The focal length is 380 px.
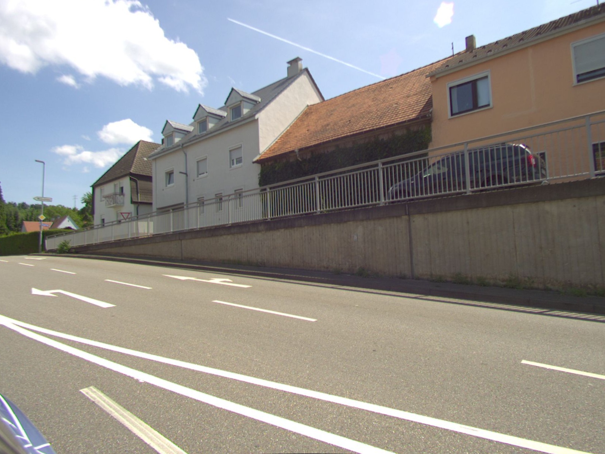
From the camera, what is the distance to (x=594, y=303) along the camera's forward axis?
21.7 ft

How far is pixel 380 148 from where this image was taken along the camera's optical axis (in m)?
18.2

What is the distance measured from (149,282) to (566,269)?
1104 centimetres

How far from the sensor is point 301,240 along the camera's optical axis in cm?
1274

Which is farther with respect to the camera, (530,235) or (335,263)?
(335,263)

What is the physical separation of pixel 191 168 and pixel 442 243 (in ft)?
77.9

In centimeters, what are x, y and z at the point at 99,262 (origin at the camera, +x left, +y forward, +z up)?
(1103, 2080, -190)

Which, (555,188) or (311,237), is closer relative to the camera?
(555,188)

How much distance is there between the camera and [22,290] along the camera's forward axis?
417 inches

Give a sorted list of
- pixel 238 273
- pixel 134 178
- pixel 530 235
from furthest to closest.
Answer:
pixel 134 178, pixel 238 273, pixel 530 235

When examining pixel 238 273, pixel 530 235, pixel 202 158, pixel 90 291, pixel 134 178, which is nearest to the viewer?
pixel 530 235

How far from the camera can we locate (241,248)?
49.2 feet

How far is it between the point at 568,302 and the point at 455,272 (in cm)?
265

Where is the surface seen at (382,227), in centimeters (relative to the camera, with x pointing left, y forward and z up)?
(-227, 1061, -1)

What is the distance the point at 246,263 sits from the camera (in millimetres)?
14779

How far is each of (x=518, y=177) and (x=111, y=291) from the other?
35.1 ft

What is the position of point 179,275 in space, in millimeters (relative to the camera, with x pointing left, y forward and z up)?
(4358, 13475, -1669)

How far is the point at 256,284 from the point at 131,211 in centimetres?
2885

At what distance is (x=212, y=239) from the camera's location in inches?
645

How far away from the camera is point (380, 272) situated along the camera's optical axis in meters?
10.6

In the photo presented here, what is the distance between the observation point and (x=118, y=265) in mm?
18990

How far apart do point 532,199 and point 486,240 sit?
51.7 inches

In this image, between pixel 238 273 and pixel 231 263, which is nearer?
pixel 238 273
